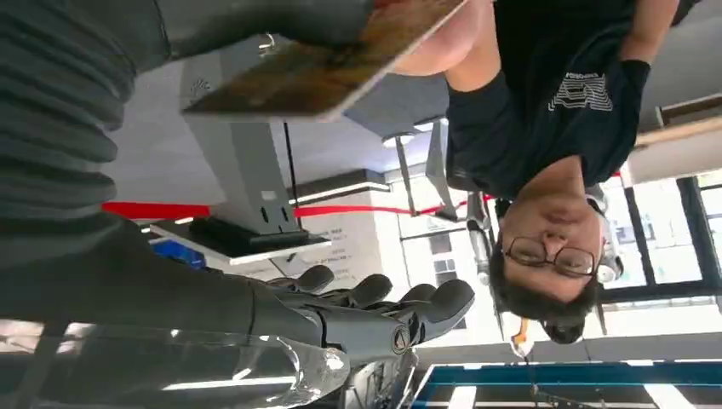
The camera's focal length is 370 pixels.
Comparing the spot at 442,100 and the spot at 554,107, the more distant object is the spot at 442,100.
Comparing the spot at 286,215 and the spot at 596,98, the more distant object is the spot at 286,215.
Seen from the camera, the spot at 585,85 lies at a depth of 75.2 cm.
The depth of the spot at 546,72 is 74.1 cm.
